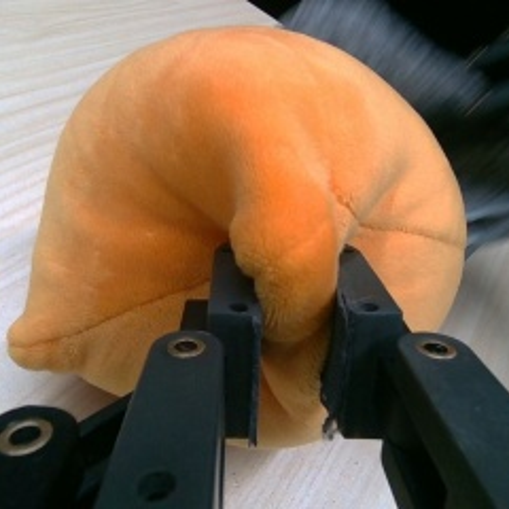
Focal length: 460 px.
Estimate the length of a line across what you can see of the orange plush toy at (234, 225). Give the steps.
Actual size ≈ 10.5 cm
Edge pixels: (53, 165), (453, 298)
Size in pixels = √((453 - 53)² + (298 - 165)²) = 422 px
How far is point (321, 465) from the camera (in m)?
0.169
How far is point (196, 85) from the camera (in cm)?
8.3
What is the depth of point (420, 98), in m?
0.195
